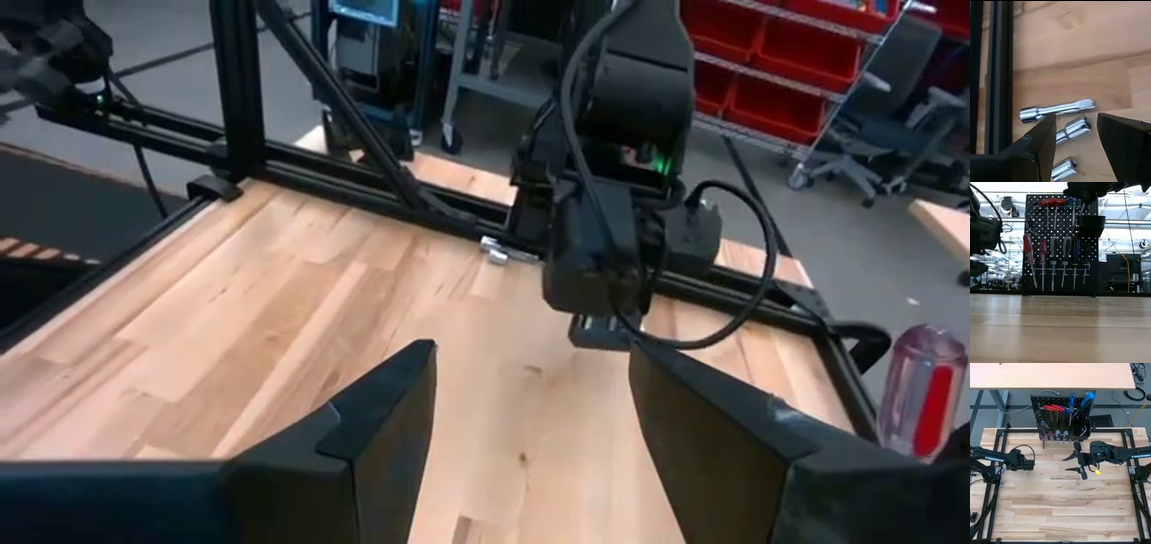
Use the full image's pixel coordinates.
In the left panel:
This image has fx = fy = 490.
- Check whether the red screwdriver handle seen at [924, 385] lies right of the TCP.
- Yes.
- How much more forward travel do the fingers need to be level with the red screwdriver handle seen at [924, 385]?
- Roughly 10.4 centimetres ahead of the tips.
